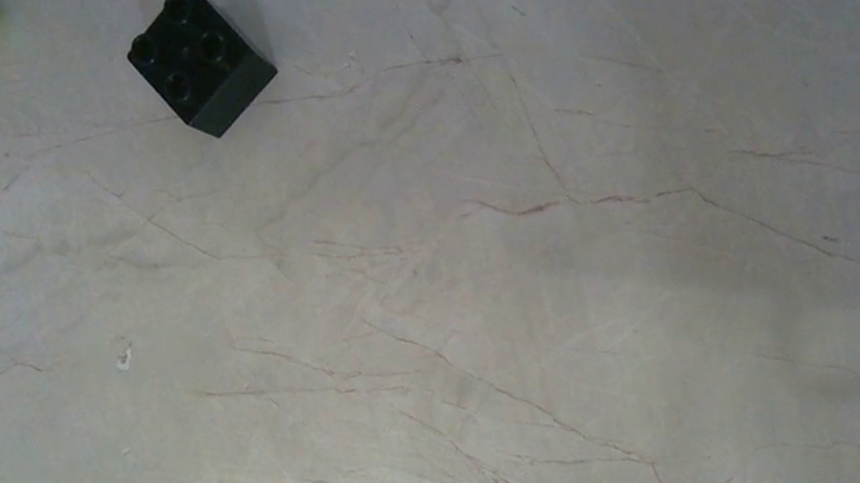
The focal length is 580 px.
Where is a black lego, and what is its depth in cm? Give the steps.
Location: (202, 57)
Edges: (161, 99), (233, 28)
Apparent size = sqrt((233 - 161)^2 + (99 - 28)^2) = 101 px
Actual size ≈ 3.1 cm
Distance = focal length * actual size / apparent size = 580 * 3.1 / 101 = 17.8 cm
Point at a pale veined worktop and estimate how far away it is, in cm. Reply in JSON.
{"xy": [582, 270], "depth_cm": 18.4}
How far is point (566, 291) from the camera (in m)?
0.19
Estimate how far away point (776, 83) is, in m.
0.17
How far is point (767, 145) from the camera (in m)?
0.17
